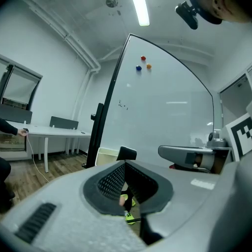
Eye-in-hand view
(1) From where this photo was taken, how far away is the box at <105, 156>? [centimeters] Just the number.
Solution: 23
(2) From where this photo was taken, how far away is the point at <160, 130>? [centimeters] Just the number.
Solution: 34
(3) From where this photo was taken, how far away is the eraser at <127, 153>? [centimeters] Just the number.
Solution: 21
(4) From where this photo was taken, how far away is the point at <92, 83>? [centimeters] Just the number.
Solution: 216
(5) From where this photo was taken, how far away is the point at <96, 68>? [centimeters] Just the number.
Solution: 191
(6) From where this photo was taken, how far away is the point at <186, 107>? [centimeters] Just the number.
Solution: 41
